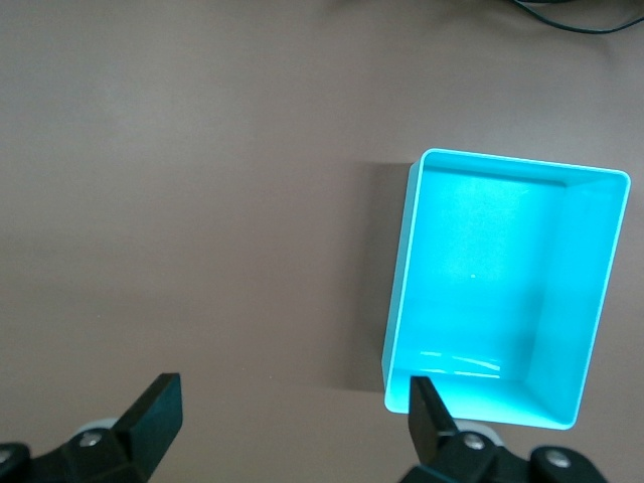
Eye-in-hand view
point x=445, y=107 depth estimate: 52 cm
point x=442, y=461 depth estimate: 10 cm
point x=442, y=391 depth estimate: 52 cm
point x=389, y=232 depth estimate: 55 cm
point x=393, y=229 depth estimate: 55 cm
point x=194, y=73 depth estimate: 52 cm
depth of point x=534, y=170: 47 cm
estimated 3D distance, point x=442, y=391 to point x=534, y=170: 31 cm
